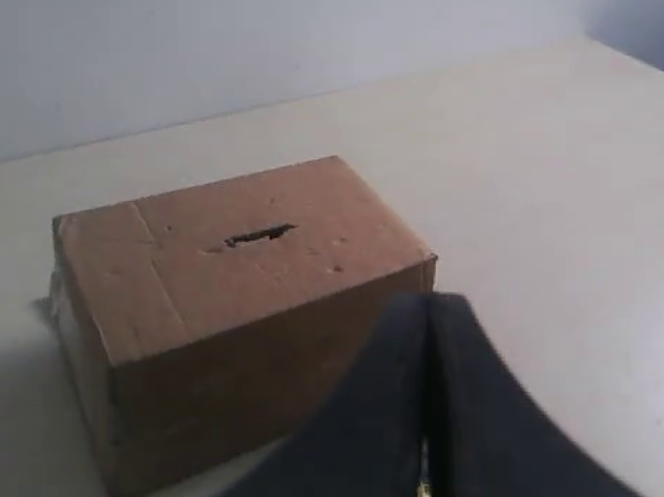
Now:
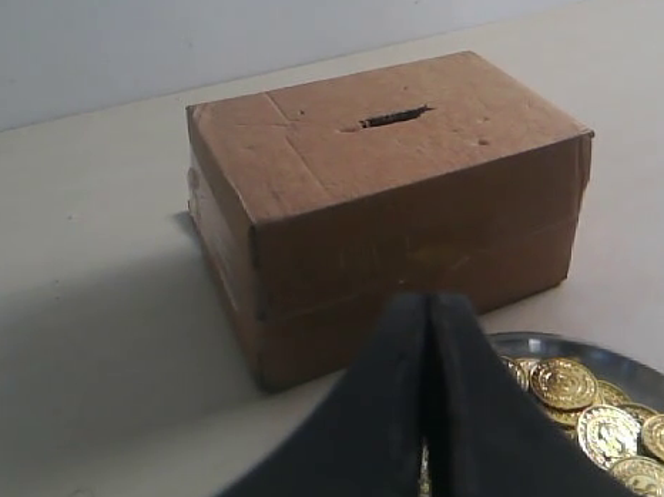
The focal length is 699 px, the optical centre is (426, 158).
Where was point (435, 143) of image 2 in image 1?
[293, 268]
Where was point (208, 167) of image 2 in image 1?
[71, 289]
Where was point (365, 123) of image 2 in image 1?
[230, 242]
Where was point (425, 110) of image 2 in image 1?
[287, 228]
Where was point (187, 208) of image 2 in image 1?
[48, 300]
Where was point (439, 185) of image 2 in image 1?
[293, 315]
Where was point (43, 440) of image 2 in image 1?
out of view
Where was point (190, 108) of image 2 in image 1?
[55, 221]
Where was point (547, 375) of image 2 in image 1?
hidden
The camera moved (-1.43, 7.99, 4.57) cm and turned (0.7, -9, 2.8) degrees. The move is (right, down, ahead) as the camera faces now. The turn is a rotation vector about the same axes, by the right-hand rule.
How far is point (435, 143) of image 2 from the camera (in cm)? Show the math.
In image 1: (293, 268)
Lens distortion: small
Corrected for the turn = (293, 268) rotated by (-0.7, 9, -2.8) degrees = (410, 278)
Disparity in y = 278 − 143 = 135 px
Pixels from centre = 278 − 158 = 120 px
Depth = (focal length × move down − pixels from centre × move ahead) ÷ disparity = (699 × 7.99 − 120 × 4.57) ÷ 135 = (5585.01 − 548.4) ÷ 135 = 5036.61 ÷ 135 = 37.3 cm
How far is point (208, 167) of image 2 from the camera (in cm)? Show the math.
In image 1: (71, 289)
Lens distortion: small
Corrected for the turn = (71, 289) rotated by (-0.7, 9, -2.8) degrees = (206, 303)
Disparity in y = 303 − 167 = 136 px
Pixels from centre = 303 − 158 = 145 px
Depth = (focal length × move down − pixels from centre × move ahead) ÷ disparity = (699 × 7.99 − 145 × 4.57) ÷ 136 = (5585.01 − 662.65) ÷ 136 = 4922.36 ÷ 136 = 36.2 cm
